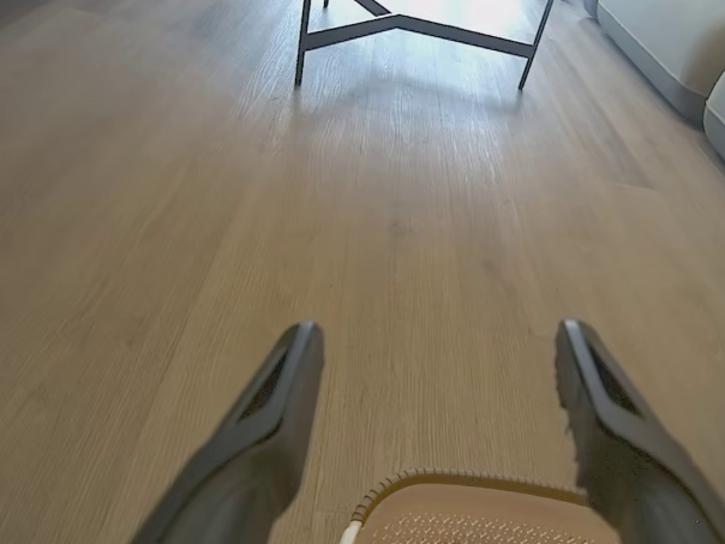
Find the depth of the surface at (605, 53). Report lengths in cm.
224.5 cm.

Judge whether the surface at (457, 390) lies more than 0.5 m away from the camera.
Yes.

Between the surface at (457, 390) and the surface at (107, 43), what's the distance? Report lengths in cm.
117.5 cm.

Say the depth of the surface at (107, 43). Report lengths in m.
1.425 m.

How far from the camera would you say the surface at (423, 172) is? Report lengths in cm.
120.2 cm.

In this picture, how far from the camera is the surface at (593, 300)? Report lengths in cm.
95.3 cm.

